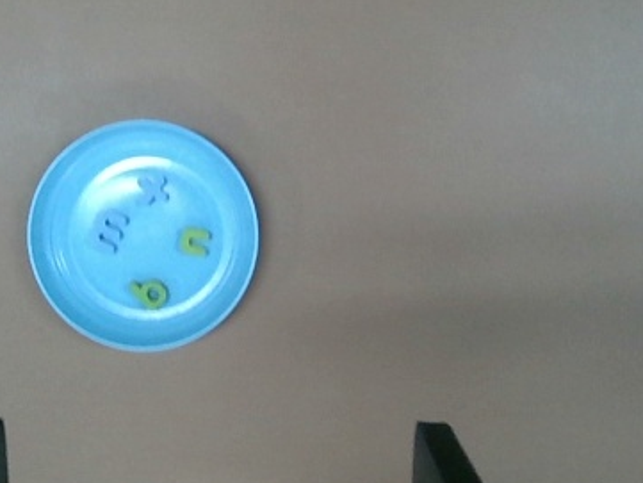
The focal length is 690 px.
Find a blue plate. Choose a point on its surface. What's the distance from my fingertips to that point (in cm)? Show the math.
Where the fingertips would meet: at (209, 461), depth ≈ 16.4 cm
Blue plate: at (143, 232), depth ≈ 61.3 cm
Ahead = object depth - fingertip depth = 61.3 - 16.4 = 44.9 cm
Right of the fingertips ≈ -8.7 cm
Down from the fingertips ≈ -3.4 cm
Straight-line distance = sqrt(ahead^2 + right^2 + down^2) = sqrt(44.9^2 + (-8.7)^2 + (-3.4)^2) = 45.9 cm
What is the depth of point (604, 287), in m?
0.625
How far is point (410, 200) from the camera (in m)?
0.620
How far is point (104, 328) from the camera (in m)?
0.607
